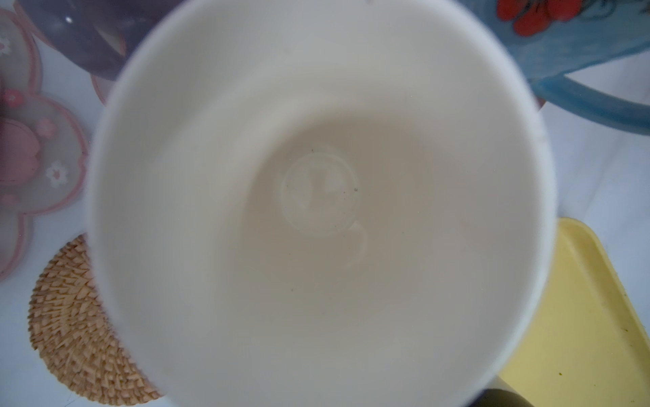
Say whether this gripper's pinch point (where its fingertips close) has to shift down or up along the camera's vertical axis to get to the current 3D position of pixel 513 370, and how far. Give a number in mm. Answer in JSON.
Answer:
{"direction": "down", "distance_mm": 65}

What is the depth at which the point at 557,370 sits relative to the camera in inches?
6.54

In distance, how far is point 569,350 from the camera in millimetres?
166

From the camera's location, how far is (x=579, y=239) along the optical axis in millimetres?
154

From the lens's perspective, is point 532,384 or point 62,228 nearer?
point 62,228

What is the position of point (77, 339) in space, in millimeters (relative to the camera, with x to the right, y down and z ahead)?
(-152, 82, 141)

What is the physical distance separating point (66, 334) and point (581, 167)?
1.166 ft

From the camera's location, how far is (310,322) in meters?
0.080

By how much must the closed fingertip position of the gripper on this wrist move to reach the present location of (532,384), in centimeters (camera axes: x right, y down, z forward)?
(15.3, 7.5, 7.2)

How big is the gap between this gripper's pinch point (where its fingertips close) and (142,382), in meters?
0.137

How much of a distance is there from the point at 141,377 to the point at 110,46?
0.571ft

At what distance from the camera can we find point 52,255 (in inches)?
5.53

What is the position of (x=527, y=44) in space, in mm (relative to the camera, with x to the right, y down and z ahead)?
(75, -53, 84)

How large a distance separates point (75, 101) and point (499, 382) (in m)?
0.301

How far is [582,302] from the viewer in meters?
0.164

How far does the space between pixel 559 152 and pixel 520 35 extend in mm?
125

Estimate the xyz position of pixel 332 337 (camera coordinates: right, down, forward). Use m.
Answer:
(0.003, 0.044, 0.077)

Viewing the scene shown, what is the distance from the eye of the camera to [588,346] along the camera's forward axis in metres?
0.167

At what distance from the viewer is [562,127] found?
0.519 ft

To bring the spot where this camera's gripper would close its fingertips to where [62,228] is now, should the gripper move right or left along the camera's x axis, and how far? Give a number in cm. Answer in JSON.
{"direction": "left", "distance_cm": 15.9}

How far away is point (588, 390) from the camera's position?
0.169 metres

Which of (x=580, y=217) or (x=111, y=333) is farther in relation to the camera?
(x=580, y=217)

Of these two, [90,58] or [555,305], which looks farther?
[555,305]

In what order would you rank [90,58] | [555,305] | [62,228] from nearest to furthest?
[90,58]
[62,228]
[555,305]

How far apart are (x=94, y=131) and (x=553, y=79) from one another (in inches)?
10.05

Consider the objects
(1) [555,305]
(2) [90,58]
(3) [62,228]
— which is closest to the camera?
(2) [90,58]

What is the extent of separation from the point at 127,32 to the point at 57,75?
6.4 cm
